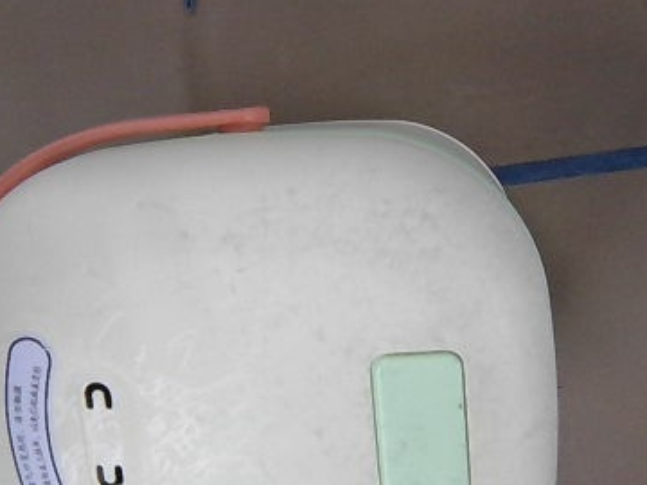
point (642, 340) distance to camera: 400 mm
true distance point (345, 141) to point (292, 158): 16 mm
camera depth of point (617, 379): 406 mm
